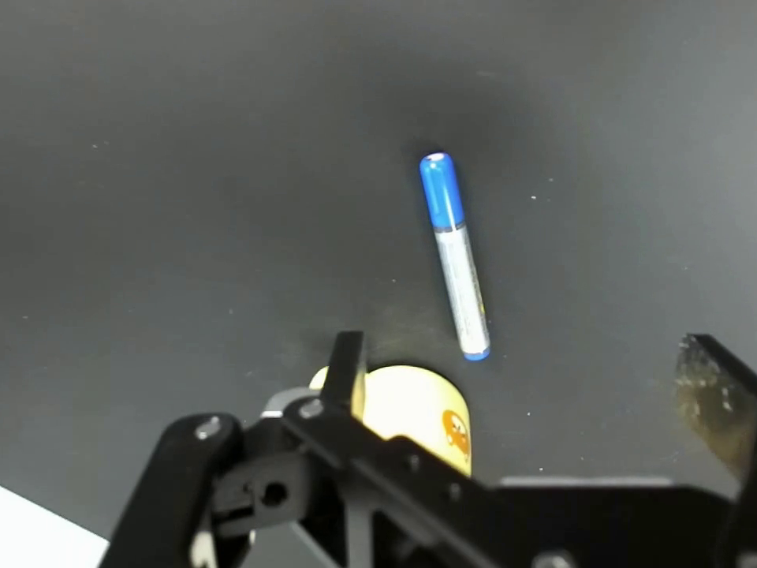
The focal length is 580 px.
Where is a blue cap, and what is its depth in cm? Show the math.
Position in the image: (435, 164)
Opposite edges: (434, 153), (448, 227)
Span in pixels = sqrt((448 - 434)**2 + (227 - 153)**2) = 75 px
True span ~ 4.0 cm
Depth = focal length * true span / span in pixels = 580 * 4.0 / 75 = 30.9 cm
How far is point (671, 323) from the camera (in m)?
0.354
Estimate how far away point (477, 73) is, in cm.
28.7
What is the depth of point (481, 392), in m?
0.396
